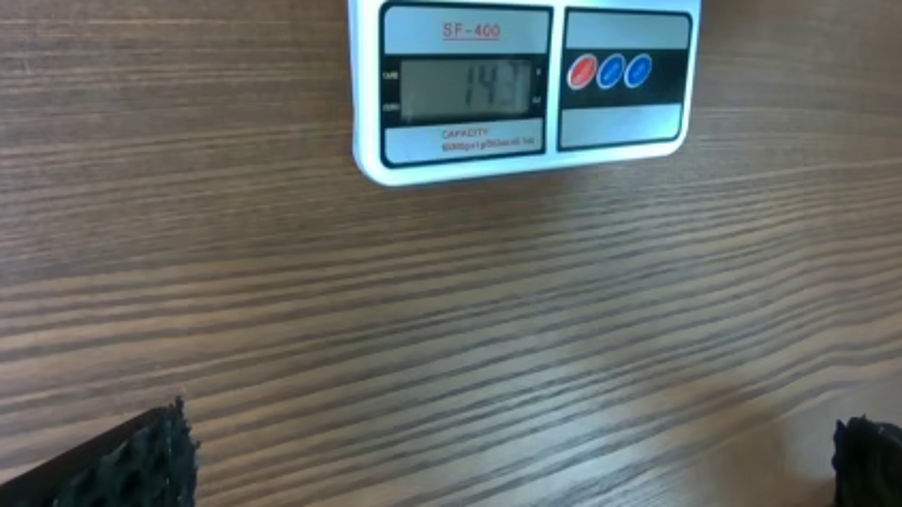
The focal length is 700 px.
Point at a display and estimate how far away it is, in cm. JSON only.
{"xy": [456, 88], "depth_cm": 24.2}
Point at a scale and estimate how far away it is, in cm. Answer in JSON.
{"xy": [522, 31], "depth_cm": 25.1}
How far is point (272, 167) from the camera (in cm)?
22.9
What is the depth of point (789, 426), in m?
0.41
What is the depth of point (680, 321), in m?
0.35
